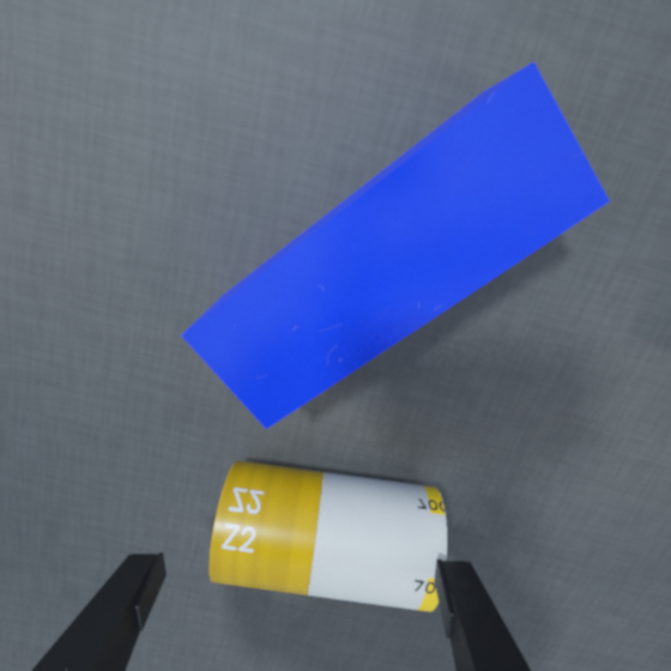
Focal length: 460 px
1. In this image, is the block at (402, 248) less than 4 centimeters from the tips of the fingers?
no
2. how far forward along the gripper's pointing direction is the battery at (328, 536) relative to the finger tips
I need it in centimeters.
0.5 centimeters.
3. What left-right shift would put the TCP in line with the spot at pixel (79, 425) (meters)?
It's 0.072 meters to the left.
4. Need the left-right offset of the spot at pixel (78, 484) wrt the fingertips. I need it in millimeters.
Estimate: 77 millimeters to the left.
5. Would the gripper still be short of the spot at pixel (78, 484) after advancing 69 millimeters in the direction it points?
no
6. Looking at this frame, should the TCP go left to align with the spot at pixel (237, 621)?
yes
